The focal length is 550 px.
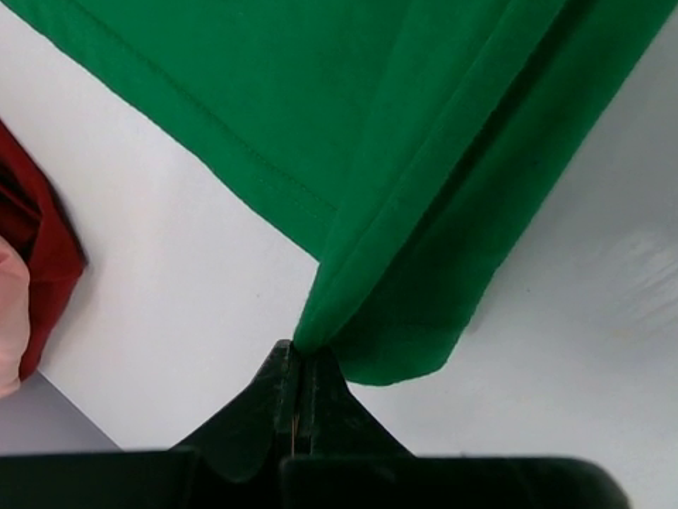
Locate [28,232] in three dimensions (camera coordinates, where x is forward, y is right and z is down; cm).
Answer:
(26.5, -15.0, -1.0)

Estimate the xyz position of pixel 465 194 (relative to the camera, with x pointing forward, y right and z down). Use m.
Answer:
(0.134, 0.030, -0.014)

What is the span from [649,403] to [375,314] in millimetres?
78

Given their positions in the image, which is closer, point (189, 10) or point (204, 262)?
point (189, 10)

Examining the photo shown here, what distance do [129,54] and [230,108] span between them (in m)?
0.044

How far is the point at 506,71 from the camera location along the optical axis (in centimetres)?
11.7

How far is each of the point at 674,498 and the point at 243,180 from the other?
164 millimetres

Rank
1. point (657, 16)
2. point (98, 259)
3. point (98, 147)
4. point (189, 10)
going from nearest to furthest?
point (657, 16)
point (189, 10)
point (98, 147)
point (98, 259)

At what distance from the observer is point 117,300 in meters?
0.289

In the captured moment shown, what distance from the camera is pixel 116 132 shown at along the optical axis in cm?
21.5

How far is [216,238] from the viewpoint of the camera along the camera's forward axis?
214 mm

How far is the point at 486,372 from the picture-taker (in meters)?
0.174

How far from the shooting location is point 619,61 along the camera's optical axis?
110mm

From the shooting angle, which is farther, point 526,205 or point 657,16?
point 526,205

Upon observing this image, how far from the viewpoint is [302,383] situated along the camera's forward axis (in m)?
0.108

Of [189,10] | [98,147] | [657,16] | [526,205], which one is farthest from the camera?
[98,147]

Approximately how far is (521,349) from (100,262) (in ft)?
0.689

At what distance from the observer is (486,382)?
0.176 m

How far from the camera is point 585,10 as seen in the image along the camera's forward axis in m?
0.106

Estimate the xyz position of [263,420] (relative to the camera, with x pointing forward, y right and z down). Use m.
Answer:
(0.089, -0.012, 0.027)

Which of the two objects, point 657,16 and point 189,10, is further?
point 189,10

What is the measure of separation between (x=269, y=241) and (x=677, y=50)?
132 millimetres

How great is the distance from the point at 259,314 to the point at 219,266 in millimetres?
25
